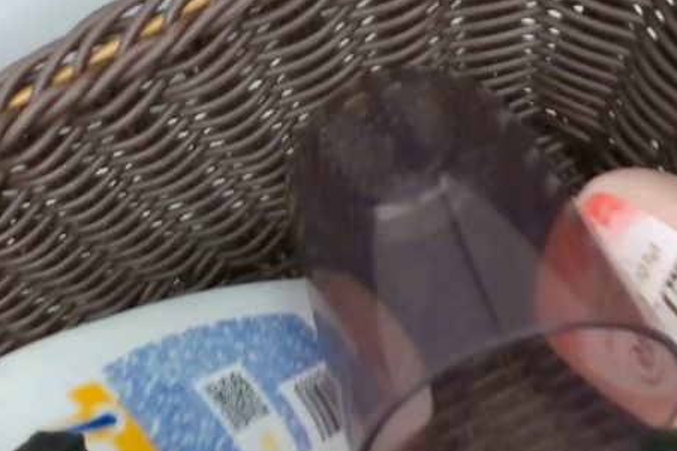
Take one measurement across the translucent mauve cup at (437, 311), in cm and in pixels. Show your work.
Physical size ≈ 6.5 cm
Edge pixels: (337, 381), (578, 216)
Size in the image = sqrt((578 - 337)^2 + (381 - 216)^2) = 292 px
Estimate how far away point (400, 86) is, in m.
0.233
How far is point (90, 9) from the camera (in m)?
0.266
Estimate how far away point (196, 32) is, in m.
0.196
